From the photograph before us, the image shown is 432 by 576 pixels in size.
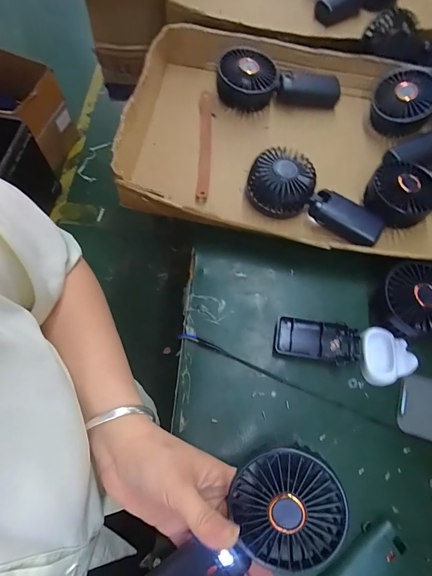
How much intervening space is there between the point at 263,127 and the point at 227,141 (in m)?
0.061

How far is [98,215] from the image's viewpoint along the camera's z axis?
4.242ft

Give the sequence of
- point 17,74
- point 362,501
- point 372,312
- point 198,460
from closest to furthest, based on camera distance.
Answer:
point 198,460
point 362,501
point 372,312
point 17,74

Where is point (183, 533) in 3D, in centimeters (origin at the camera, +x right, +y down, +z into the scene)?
(-2.7, 21.2, 26.9)

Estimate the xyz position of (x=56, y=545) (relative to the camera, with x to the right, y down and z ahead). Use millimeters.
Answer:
(-114, 186, 229)

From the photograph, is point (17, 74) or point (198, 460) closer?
point (198, 460)

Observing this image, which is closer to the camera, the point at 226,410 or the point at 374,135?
the point at 226,410

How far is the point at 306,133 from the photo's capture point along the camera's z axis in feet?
1.690

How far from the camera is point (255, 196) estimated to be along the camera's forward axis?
1.425 feet

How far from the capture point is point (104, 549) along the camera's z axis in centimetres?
33.4

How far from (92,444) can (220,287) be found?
0.214m

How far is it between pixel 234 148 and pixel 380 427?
412 mm

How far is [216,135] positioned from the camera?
0.506 m

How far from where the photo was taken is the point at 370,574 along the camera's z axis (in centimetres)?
26.8

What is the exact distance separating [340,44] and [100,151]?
1120 mm

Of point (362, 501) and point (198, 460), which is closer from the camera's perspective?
point (198, 460)

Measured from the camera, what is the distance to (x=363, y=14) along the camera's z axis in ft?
2.007

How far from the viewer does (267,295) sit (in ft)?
1.309

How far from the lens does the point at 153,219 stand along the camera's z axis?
1291 mm

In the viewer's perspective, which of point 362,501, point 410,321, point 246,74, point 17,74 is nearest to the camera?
point 362,501

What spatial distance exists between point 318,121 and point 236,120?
0.410ft

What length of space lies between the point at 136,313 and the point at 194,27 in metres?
0.906

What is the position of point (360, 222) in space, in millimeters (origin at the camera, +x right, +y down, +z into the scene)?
(182, -80, 413)
